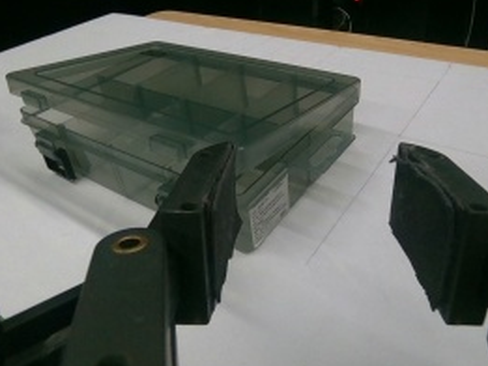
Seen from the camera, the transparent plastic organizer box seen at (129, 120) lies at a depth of 0.207 m.
